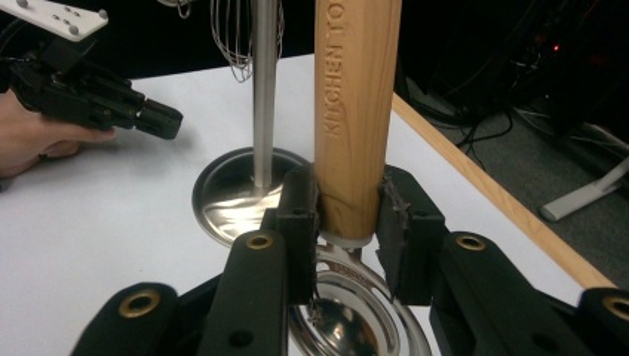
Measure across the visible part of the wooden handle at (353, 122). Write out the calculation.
Real span: about 2.0 cm
Endpoints: (315, 121), (387, 124)
Span in the image = sqrt((387 - 315)^2 + (124 - 121)^2) = 72 px
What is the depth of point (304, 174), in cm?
9.9
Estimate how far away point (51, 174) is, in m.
0.337
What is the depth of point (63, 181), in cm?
33.3
